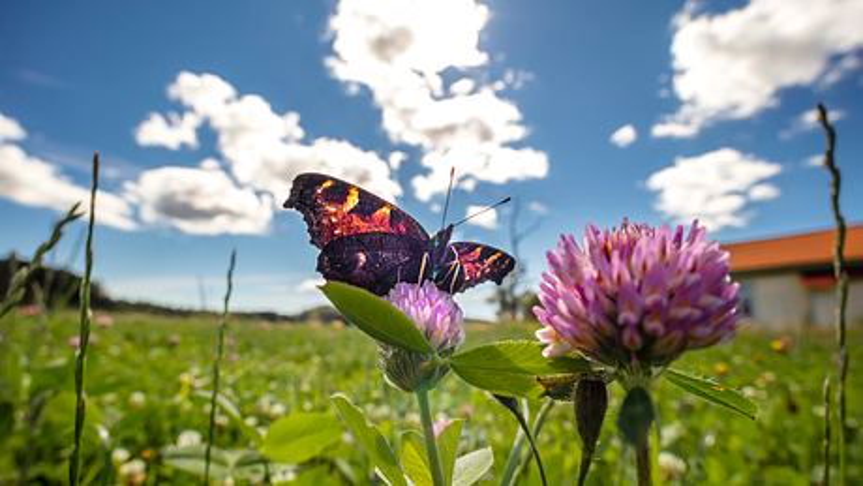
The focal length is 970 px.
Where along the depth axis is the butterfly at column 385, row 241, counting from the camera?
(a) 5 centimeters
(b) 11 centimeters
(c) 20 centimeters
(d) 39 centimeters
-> (c)
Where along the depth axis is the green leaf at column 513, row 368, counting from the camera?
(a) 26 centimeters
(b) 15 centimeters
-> (b)
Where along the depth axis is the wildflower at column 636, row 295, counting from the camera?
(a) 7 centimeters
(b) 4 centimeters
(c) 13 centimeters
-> (c)
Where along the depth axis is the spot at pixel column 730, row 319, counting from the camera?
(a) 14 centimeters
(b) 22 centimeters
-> (a)
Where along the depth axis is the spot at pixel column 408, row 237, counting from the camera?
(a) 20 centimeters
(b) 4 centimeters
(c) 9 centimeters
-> (a)
